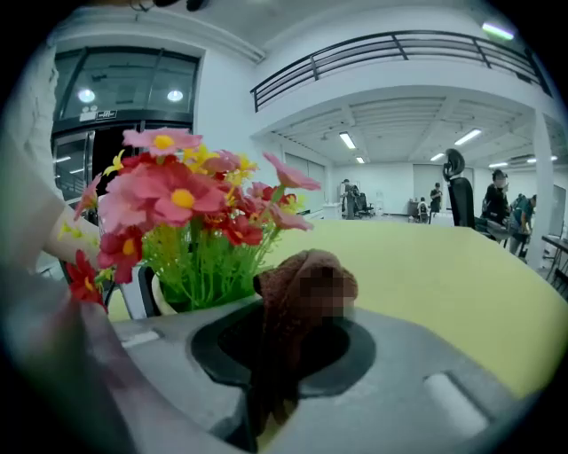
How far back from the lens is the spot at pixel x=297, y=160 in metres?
4.24 m

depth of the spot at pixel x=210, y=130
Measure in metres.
1.90 m

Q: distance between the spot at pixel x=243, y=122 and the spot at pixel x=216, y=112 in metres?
0.62 m

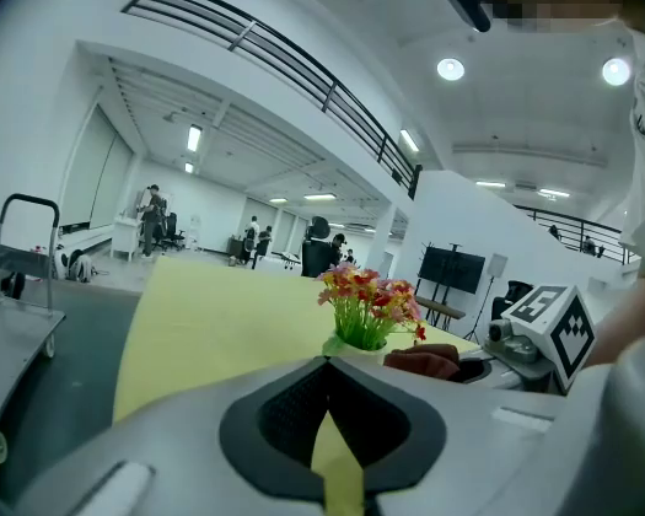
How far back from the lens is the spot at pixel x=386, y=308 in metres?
0.25 m

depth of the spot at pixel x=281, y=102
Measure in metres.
1.84 m

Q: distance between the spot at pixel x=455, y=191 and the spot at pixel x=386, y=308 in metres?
4.75 m

